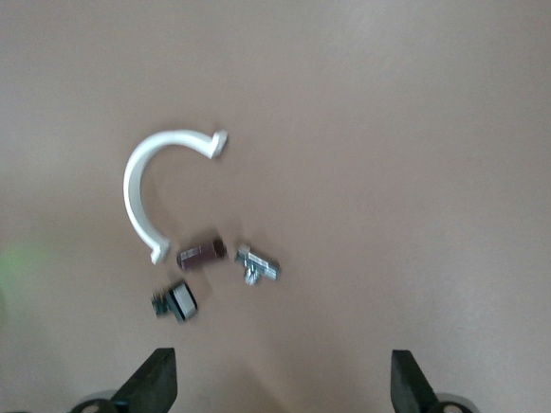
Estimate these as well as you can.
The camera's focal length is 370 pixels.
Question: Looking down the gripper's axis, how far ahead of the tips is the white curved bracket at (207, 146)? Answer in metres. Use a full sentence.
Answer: Looking down the gripper's axis, the fingertips are behind the white curved bracket at (207, 146) by 0.291m.

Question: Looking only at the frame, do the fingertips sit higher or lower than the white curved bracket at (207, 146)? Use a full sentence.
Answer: In the frame, the fingertips appear lower than the white curved bracket at (207, 146).

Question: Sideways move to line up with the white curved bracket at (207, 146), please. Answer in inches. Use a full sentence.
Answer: To line the gripper up with the white curved bracket at (207, 146), it needs to move 4.3in to the left.

